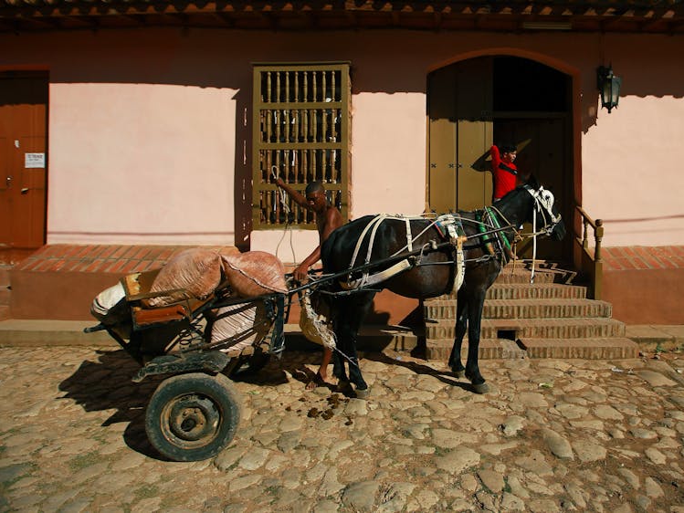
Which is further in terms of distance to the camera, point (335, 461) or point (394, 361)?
point (394, 361)

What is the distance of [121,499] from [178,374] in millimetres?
856

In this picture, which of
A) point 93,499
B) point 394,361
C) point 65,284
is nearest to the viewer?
point 93,499

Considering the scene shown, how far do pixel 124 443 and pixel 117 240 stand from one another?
414 centimetres

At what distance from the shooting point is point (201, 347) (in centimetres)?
352

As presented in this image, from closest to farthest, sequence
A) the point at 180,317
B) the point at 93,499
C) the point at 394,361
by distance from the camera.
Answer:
the point at 93,499, the point at 180,317, the point at 394,361

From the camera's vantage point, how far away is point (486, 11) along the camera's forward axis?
583cm

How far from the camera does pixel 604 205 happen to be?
265 inches

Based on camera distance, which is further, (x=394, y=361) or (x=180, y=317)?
(x=394, y=361)

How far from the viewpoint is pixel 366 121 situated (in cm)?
670

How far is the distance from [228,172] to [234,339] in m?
3.73

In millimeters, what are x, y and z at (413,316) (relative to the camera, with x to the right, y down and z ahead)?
(943, 792, 6317)

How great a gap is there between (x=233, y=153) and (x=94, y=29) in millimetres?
2623

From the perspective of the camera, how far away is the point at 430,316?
5786 mm

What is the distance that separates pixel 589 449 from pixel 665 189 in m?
4.99

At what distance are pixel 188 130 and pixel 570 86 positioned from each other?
562cm

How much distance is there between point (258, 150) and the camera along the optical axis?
20.9 ft

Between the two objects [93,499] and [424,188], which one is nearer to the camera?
[93,499]

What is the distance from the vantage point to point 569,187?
7140mm

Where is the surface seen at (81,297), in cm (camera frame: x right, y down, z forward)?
(-345, 54, 632)

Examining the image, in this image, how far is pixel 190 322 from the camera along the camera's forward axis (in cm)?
345

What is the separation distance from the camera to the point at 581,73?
21.9 feet

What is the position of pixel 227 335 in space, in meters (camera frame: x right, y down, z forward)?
(-0.87, 0.60, 3.63)
